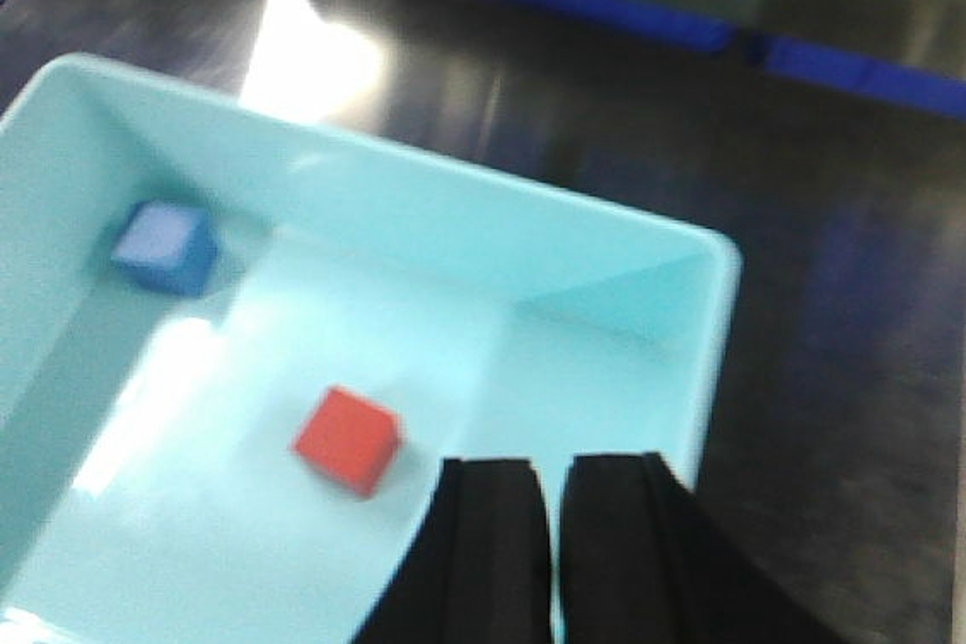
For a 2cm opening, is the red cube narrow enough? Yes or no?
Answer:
no
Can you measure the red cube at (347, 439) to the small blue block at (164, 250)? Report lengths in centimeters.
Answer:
13.9cm
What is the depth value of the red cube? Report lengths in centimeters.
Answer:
38.6cm
